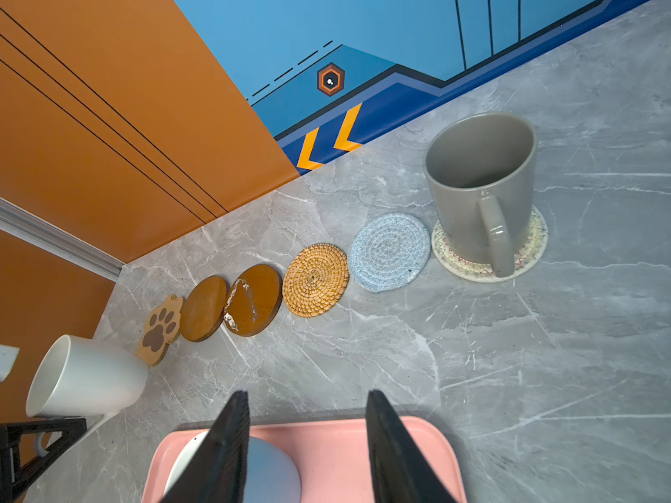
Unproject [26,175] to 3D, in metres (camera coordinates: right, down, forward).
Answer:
(-0.634, -0.145, 0.522)

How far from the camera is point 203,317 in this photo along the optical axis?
0.458 metres

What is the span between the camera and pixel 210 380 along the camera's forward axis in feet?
1.321

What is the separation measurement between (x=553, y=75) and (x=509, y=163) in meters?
0.233

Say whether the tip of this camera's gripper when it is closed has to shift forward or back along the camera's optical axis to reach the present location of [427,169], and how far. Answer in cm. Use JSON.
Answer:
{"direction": "forward", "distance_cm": 15.5}

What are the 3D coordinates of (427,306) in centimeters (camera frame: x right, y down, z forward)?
(9.8, 5.5, 31.8)

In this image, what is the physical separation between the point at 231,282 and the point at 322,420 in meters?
0.274

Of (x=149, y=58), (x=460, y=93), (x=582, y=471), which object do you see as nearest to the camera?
(x=582, y=471)

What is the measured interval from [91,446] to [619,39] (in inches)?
37.12

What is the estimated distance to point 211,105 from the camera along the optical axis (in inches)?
17.82

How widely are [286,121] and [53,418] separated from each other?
0.491 metres

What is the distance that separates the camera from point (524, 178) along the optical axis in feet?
0.723

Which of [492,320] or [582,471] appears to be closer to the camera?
[582,471]

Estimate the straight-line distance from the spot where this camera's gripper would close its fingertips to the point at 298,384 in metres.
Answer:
0.267

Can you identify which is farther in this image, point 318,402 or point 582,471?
point 318,402

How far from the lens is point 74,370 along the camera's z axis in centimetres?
28.6

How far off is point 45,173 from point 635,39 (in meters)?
0.964

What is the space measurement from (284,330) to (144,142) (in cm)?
42.1

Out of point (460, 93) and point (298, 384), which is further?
point (460, 93)

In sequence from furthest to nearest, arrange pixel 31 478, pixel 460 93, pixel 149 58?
pixel 460 93 > pixel 149 58 > pixel 31 478

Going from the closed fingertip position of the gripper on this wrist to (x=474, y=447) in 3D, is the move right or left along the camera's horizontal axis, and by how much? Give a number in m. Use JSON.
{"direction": "right", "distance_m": 0.122}

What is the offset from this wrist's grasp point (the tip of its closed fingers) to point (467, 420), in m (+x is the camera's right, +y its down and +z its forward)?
(0.121, 0.087, 0.161)

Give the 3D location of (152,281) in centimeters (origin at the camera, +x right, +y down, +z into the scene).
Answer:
(-42.3, 6.4, 61.7)

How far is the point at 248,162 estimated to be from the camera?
546 millimetres

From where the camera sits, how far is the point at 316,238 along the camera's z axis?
44.4 centimetres

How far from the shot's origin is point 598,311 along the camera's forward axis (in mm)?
255

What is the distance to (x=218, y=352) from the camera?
1.382 ft
